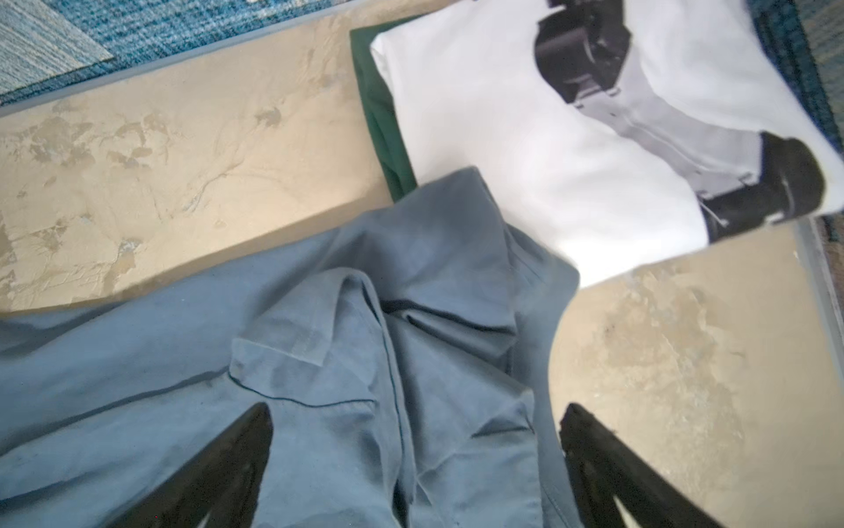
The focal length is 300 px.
Input: From where the fingers are now, what move reaches the dark green t-shirt @ (x=379, y=115)? Give all three directions. Use a full sentence.
Output: The displacement from the fingertips to the dark green t-shirt @ (x=379, y=115) in the end-effector frame is 0.02 meters left, 0.08 meters up and 0.17 meters forward.
